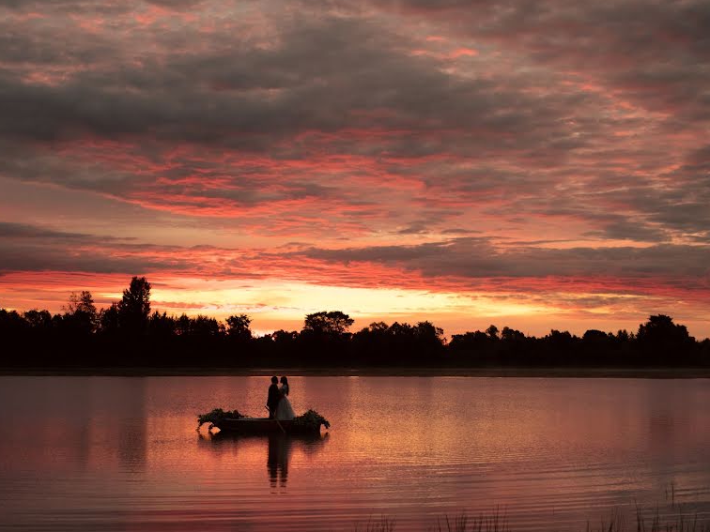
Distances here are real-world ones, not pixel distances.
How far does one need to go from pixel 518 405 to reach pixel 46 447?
157ft

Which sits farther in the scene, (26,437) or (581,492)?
(26,437)

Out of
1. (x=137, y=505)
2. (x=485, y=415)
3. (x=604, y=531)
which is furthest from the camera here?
(x=485, y=415)

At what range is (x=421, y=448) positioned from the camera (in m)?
39.4

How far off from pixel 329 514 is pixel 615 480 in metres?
11.5

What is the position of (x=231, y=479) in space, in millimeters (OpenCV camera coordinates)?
(-3794, 6582, 27856)

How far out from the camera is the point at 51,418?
5360 centimetres

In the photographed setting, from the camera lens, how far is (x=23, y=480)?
88.8ft

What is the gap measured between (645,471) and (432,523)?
13.7m

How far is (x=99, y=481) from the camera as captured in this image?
89.2 feet

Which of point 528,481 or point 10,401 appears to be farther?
point 10,401

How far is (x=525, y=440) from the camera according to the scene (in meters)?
43.4

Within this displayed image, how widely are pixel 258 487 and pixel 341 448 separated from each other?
1253cm

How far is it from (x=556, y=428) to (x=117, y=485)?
31.3m

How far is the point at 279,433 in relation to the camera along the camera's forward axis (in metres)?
41.3

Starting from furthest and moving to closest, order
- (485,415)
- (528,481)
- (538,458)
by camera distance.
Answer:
(485,415) > (538,458) > (528,481)

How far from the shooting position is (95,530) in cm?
1906

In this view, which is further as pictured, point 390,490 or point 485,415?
point 485,415

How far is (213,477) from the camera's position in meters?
28.4

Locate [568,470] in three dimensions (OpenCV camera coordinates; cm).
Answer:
(743, 713, 3179)

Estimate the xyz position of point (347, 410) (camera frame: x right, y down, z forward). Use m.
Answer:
(-0.52, 10.53, 66.09)

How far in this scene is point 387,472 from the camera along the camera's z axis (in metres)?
30.6

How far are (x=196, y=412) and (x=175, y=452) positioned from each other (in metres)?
27.2
